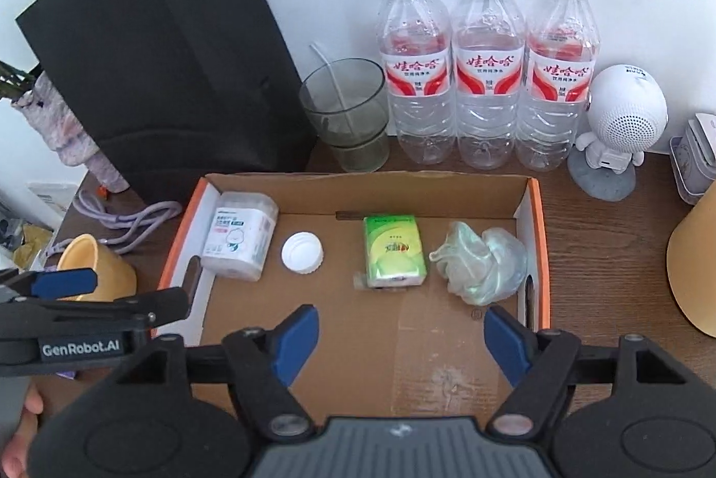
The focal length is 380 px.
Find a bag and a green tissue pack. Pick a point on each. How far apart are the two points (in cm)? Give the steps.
Bag: pixel (165, 52), depth ≈ 23.5 cm
Green tissue pack: pixel (396, 263), depth ≈ 33.6 cm
Gap in the image plane ≈ 24.8 cm
Depth gap = 33.6 − 23.5 = 10.1 cm
Distance = √(gap in the image plane² + depth gap²) = √(24.8² + 10.1²) = 26.8 cm
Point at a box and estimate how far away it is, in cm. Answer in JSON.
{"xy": [407, 351], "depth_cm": 32.0}
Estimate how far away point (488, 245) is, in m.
0.298
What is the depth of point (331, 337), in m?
0.335
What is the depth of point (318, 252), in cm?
36.4
